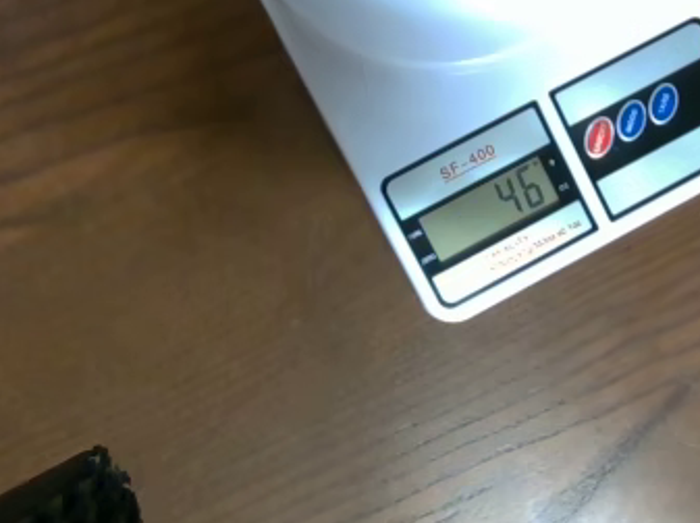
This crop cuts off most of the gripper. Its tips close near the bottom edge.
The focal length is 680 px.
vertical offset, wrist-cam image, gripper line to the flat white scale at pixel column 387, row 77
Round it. 1 inch up
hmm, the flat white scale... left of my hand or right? left
